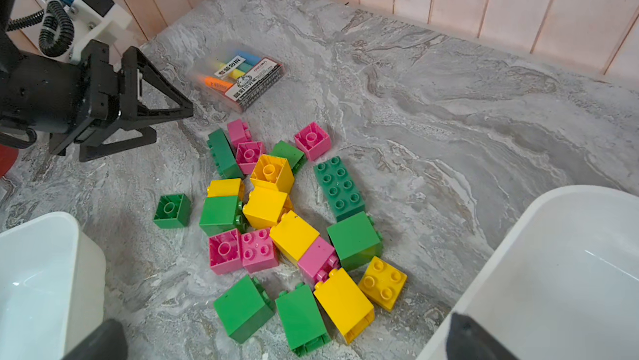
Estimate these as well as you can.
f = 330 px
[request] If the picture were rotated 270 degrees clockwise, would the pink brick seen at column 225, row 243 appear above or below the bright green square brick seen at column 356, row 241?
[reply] below
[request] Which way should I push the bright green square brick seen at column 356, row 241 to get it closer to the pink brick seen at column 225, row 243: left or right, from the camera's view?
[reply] left
